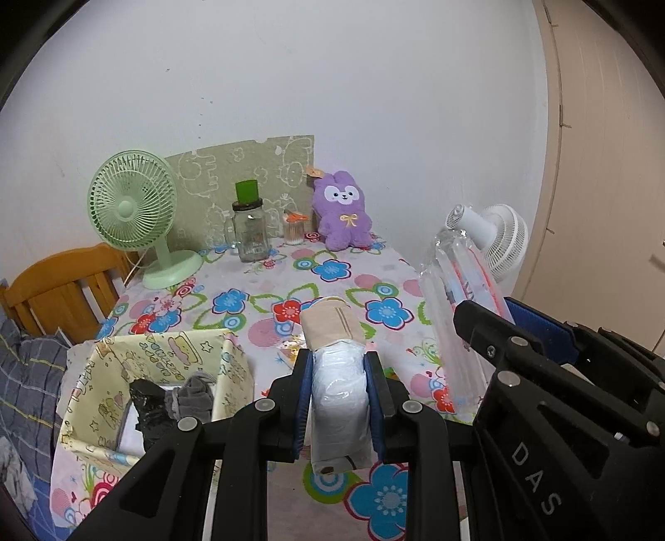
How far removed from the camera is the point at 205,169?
0.551m

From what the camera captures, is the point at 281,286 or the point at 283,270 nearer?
the point at 281,286

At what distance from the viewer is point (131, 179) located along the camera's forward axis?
324 millimetres

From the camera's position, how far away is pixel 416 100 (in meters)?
0.583

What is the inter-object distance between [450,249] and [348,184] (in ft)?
1.802

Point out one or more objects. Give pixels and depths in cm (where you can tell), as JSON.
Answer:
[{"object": "beige roll", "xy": [330, 327], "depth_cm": 12.4}, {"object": "wooden chair", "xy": [57, 286]}, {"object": "clear packet", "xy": [455, 300]}, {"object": "yellow box", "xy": [104, 374]}, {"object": "grey sock", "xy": [193, 399], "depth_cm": 22.9}, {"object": "bench", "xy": [249, 291], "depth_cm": 47.8}]

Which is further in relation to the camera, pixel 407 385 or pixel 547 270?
pixel 547 270

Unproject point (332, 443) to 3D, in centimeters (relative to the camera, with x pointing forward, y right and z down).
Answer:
(9.5, -0.1, 6.5)

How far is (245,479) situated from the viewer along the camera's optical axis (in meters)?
0.046

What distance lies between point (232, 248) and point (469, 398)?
0.663m

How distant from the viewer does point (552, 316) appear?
89.2cm

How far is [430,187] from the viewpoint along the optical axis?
2.493ft

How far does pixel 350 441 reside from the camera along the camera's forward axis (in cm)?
9.5

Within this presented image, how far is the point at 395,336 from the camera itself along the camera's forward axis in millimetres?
374

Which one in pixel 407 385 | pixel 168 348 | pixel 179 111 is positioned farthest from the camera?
pixel 179 111

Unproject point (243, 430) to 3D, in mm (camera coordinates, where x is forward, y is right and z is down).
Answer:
(64, -27, 41)

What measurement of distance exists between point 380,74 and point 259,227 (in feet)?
1.804

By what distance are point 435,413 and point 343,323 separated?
0.219ft
